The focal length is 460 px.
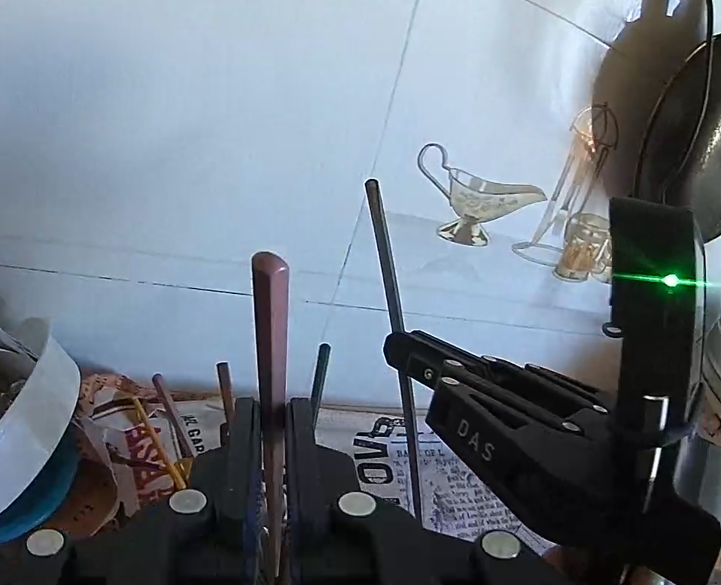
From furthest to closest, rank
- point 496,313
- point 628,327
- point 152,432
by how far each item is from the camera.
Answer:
point 496,313 → point 152,432 → point 628,327

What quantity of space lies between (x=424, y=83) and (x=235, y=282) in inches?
8.58

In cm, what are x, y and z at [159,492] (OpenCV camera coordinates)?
(-18.0, 18.8, 37.2)

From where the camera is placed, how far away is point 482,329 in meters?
0.467

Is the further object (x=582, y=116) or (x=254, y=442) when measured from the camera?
(x=582, y=116)

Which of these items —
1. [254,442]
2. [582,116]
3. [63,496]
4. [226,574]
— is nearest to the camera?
[226,574]

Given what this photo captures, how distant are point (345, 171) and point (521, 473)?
263 millimetres

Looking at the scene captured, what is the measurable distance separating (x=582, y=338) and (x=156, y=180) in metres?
0.488

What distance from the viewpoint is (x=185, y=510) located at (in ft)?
0.236

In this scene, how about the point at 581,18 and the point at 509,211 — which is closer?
the point at 581,18

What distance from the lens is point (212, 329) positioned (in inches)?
15.53

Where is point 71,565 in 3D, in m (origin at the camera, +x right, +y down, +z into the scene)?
(-0.045, 0.046, 0.055)

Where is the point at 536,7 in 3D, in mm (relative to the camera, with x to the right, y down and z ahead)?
(147, -216, 290)

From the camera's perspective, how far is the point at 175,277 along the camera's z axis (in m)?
0.358

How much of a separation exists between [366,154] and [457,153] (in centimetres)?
7.4

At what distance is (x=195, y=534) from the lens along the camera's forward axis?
2.74 inches

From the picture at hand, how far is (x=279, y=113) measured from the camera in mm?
303

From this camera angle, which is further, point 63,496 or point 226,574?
point 63,496

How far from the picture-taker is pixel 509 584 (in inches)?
2.35

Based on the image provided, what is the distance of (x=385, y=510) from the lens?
7.7 cm

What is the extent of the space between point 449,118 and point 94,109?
26.0cm

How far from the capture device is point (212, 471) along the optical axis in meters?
0.088

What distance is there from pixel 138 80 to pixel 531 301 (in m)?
0.408
